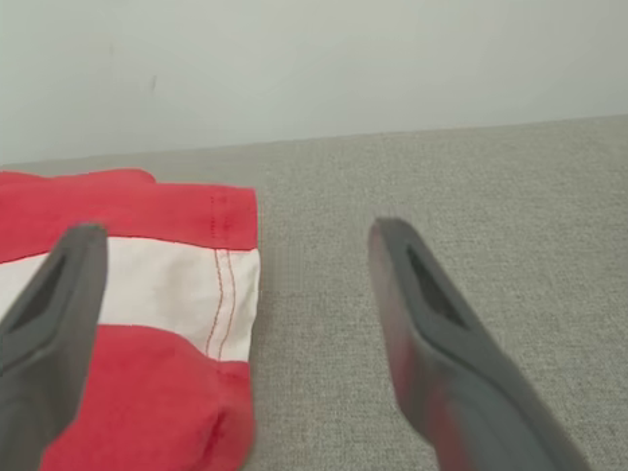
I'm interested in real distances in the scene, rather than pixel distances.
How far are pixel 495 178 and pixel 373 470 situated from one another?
0.191 m

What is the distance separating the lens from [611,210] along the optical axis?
319 mm

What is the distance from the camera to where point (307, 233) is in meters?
0.317

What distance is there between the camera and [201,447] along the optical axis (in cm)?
19.9

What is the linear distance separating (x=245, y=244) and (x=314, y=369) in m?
0.051

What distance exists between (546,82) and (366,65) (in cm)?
14.7

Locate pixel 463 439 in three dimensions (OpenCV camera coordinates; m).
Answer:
(0.016, 0.022, 0.075)

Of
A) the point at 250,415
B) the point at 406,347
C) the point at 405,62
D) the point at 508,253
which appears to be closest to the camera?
the point at 406,347

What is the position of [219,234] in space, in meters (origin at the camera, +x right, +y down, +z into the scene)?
(-0.035, 0.000, 0.246)

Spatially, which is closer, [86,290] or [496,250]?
[86,290]

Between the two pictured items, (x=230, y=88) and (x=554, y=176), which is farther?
(x=230, y=88)

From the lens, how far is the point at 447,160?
376 millimetres

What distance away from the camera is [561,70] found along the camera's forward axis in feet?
1.769

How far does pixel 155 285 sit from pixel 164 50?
0.373m

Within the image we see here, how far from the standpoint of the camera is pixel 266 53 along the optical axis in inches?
21.30

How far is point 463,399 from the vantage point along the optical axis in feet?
0.255

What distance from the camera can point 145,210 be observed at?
0.822ft

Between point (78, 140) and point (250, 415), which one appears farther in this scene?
point (78, 140)

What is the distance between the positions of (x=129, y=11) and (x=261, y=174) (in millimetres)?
245

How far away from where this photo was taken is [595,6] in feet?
1.676

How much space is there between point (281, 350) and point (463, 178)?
0.513 feet

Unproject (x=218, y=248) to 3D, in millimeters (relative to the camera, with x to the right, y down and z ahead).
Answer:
(-35, 5, 242)

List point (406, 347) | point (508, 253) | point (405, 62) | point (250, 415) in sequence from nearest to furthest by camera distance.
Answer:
point (406, 347) < point (250, 415) < point (508, 253) < point (405, 62)
